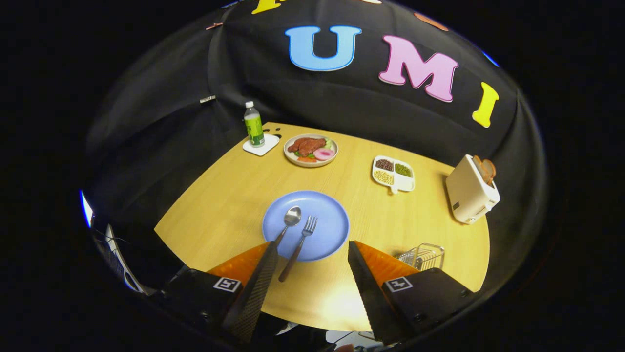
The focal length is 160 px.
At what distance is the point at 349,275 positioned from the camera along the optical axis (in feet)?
0.91

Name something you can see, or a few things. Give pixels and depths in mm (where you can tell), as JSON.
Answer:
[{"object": "spoon", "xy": [291, 217], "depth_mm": 374}, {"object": "blue plate", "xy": [324, 230], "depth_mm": 359}, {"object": "wire cutlery holder", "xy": [423, 255]}, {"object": "green-labelled bottle", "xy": [253, 125], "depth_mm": 540}, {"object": "white toaster", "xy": [470, 191]}, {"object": "fork", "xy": [304, 232], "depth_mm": 350}]

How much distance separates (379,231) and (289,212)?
9.08 inches

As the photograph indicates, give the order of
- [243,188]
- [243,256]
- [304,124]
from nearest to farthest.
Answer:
[243,256]
[243,188]
[304,124]

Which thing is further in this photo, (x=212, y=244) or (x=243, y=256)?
(x=212, y=244)

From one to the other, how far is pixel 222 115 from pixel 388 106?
94.1 centimetres

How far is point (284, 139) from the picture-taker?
692 mm

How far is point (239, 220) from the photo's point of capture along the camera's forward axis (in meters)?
0.37

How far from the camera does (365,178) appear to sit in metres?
0.51

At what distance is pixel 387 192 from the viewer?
0.46 metres

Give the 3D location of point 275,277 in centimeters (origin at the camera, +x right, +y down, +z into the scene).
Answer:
(-8.8, 22.7, 27.0)

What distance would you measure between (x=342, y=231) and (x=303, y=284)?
165 mm

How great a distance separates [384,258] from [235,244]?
1.132 feet

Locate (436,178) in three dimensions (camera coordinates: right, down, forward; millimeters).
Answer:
(487, -20, 521)

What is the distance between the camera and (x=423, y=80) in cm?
39.2

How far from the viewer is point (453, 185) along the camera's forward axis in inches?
16.54

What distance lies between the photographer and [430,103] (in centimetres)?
46.2

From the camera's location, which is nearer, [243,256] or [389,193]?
[243,256]
